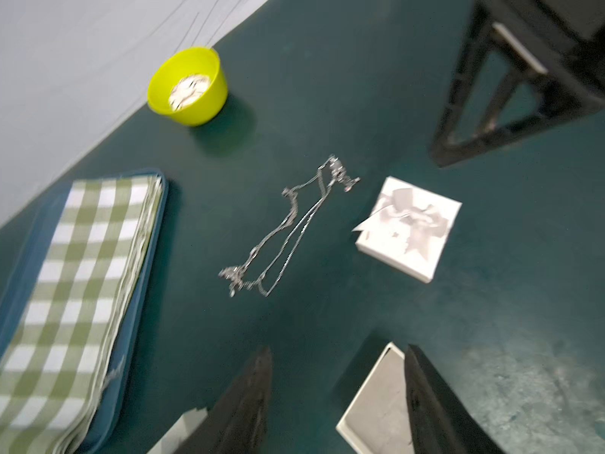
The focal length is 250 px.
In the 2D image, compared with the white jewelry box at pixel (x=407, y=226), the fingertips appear lower.
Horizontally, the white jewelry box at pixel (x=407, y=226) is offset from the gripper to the right.
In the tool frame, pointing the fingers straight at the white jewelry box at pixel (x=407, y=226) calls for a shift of 6.8 cm to the right and 2.7 cm down.
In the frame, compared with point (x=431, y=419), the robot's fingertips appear higher.
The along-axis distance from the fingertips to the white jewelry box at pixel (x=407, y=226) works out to 15.3 cm.
